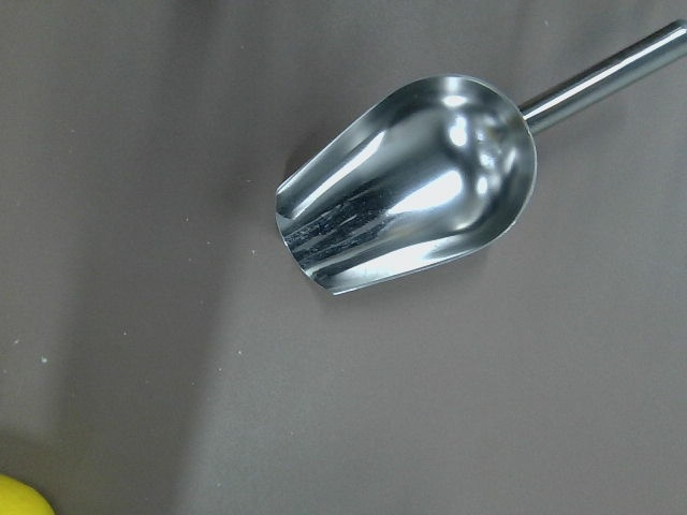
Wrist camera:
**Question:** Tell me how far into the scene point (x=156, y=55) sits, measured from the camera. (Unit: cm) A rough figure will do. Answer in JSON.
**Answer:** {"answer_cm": 29}

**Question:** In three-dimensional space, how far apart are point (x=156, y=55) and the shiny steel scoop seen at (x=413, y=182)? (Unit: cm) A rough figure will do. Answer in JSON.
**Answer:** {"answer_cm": 17}

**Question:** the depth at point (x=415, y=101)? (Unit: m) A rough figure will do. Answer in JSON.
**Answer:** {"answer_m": 0.27}

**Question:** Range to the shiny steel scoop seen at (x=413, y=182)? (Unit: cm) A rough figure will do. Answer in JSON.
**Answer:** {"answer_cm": 28}

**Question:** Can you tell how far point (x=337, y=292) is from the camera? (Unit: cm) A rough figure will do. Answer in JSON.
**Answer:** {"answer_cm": 29}

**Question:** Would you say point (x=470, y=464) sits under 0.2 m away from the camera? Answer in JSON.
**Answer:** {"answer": false}

